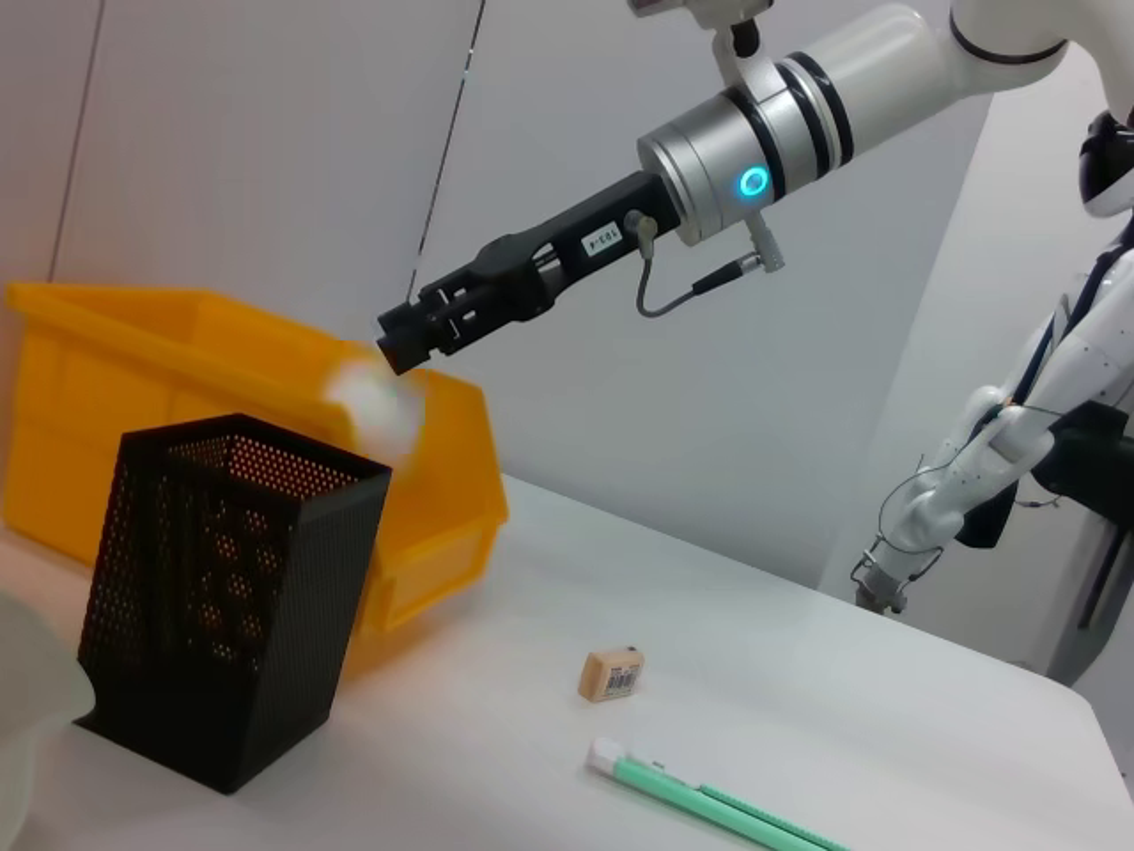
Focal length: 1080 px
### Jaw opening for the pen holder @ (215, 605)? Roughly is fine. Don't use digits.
four inches

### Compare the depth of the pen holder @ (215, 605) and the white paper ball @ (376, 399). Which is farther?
the white paper ball

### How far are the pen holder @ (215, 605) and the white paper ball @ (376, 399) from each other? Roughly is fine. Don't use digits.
eight inches

